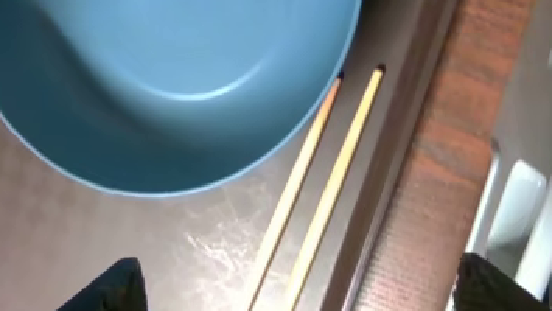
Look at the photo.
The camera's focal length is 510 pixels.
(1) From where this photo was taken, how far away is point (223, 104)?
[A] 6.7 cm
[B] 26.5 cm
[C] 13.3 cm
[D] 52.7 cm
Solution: B
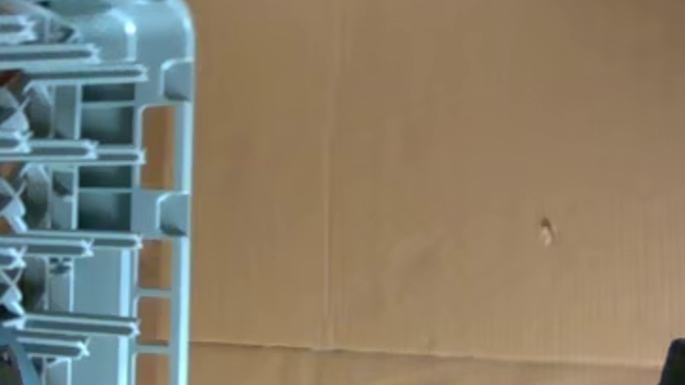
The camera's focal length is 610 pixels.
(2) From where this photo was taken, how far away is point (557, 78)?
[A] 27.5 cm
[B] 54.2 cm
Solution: B
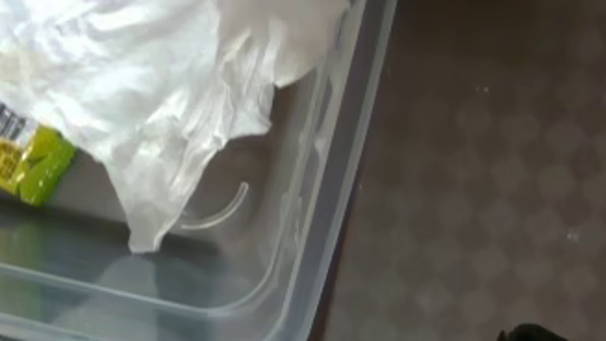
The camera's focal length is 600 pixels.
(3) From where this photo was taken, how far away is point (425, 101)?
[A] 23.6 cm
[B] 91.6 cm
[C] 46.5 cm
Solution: A
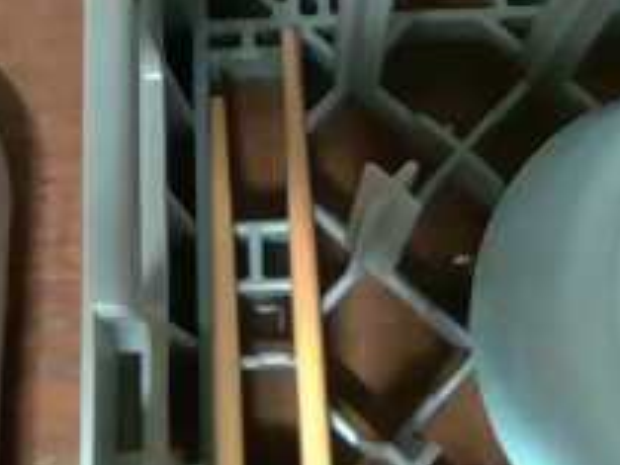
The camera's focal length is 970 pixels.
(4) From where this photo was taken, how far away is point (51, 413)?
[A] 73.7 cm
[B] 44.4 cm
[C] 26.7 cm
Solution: C
